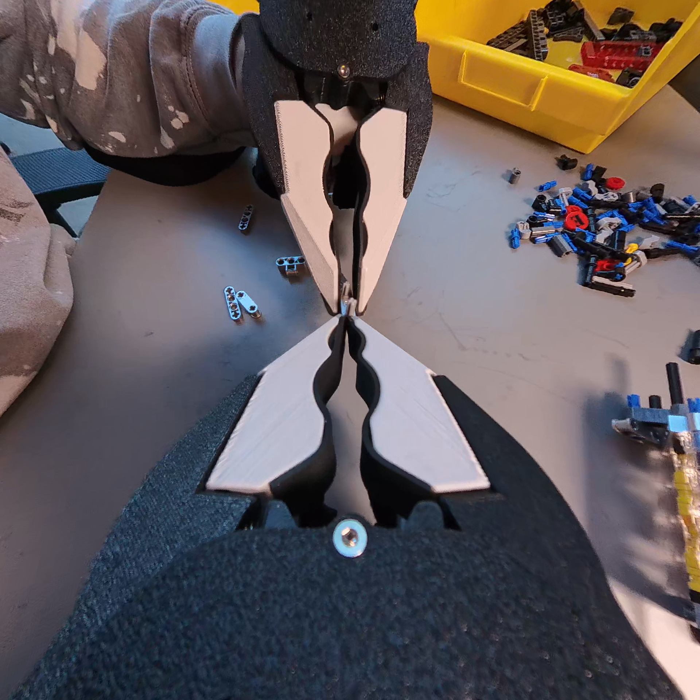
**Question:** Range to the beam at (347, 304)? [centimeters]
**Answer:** 15.7 cm.

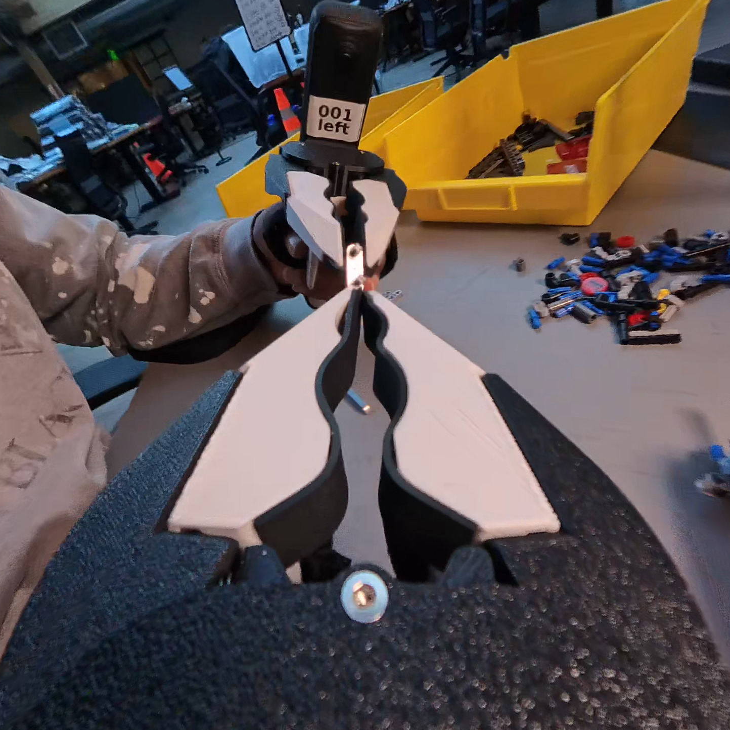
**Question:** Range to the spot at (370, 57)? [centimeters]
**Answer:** 24.4 cm.

